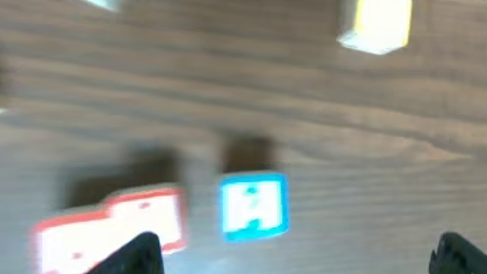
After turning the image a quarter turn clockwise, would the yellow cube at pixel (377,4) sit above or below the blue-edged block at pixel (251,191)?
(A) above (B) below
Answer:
(B) below
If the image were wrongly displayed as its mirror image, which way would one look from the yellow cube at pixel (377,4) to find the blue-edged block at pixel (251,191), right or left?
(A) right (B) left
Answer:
(A) right
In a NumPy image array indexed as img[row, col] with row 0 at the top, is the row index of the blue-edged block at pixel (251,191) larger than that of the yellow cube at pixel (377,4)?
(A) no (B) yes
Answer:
(B) yes
